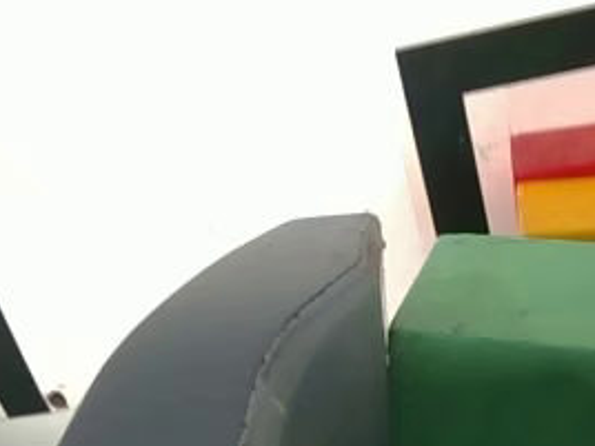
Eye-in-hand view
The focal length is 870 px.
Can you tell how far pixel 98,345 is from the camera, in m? 0.34 m
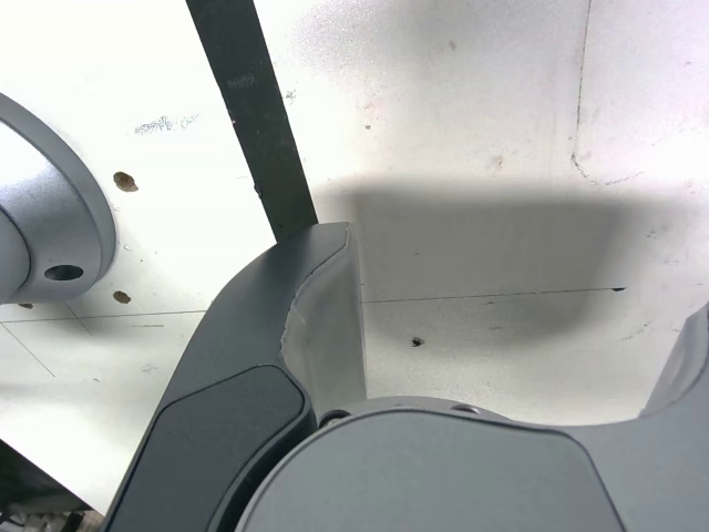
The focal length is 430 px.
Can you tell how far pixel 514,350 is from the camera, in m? 0.21 m
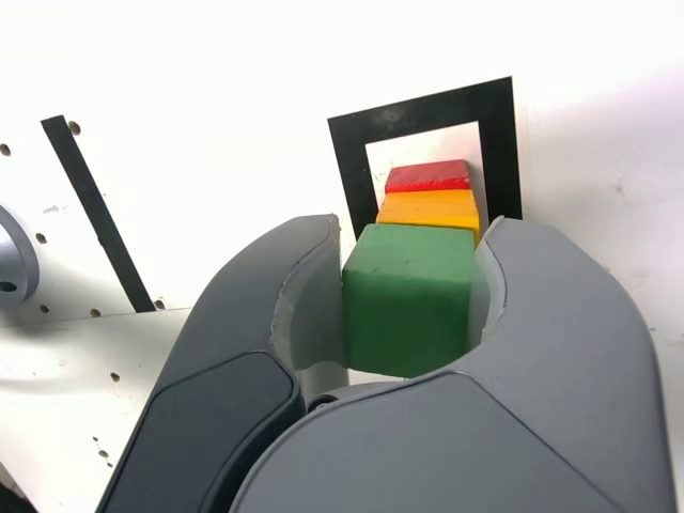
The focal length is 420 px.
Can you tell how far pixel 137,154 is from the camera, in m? 0.27 m
